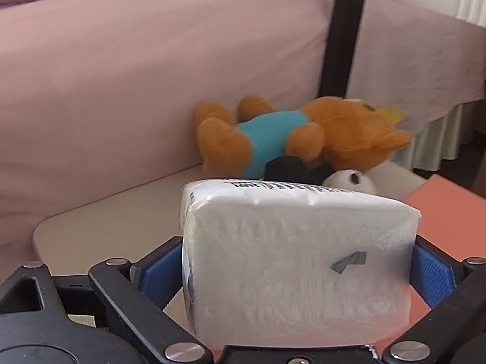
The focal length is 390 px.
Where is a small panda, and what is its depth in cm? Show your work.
Position in the image: (349, 179)
Endpoints: (329, 176), (374, 184)
Size in the image = √((374 - 329)² + (184 - 176)²) = 46 px
Physical size ≈ 3.6 cm
Distance from the camera = focal length × physical size / size in the image = 390 × 3.6 / 46 = 30.5 cm
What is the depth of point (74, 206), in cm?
29.4
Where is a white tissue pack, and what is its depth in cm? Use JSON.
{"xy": [283, 265], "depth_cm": 10.8}
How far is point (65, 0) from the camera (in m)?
0.305
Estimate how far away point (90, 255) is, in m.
0.258
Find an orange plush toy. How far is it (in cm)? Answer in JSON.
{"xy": [346, 132], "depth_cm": 33.6}
